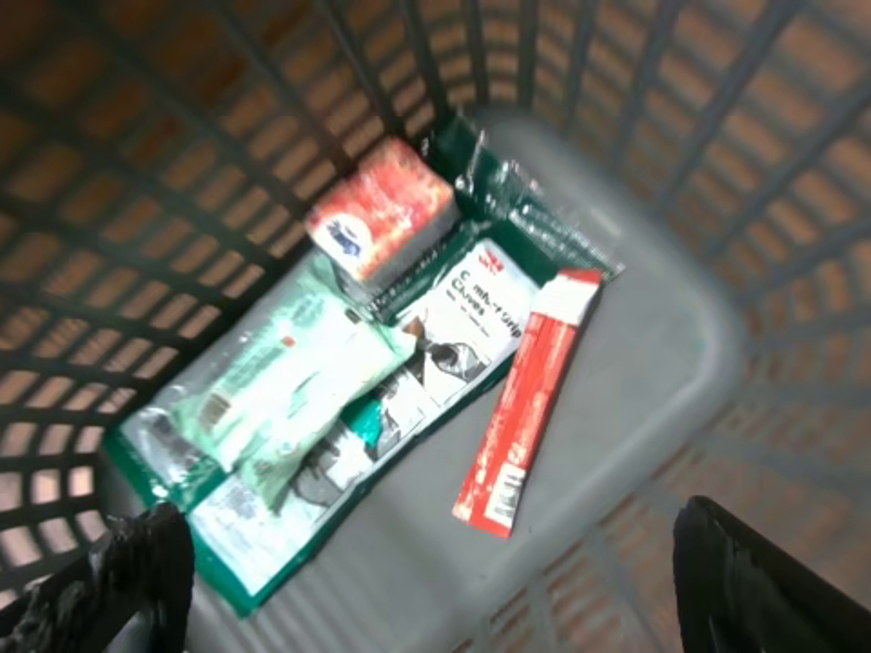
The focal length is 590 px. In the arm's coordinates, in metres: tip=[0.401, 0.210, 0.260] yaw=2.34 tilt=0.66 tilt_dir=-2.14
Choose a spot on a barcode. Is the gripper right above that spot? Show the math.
Barcode: pixel (508, 481)
Spot straight below the gripper: (519, 467)
Offset right in the picture ≈ -0.006 m
Offset up in the picture ≈ -0.008 m
Picture right, in the arm's axes = (cos(yaw), sin(yaw)) = (cos(2.34), sin(2.34)) = (-0.696, 0.718)
Picture up, in the arm's axes = (-sin(yaw), cos(yaw)) = (-0.718, -0.696)
Move = offset right × picture right + offset up × picture up = -0.006 × (-0.696, 0.718) + (-0.008) × (-0.718, -0.696) = (0.010, 0.001) m
Goal = tip + move = (0.401, 0.210) + (0.010, 0.001) = (0.411, 0.211) m
Length of the move = √(0.010² + 0.001²) = 0.010 m
Lined up (within 0.02 m)? 0.010 < 0.02, so yes
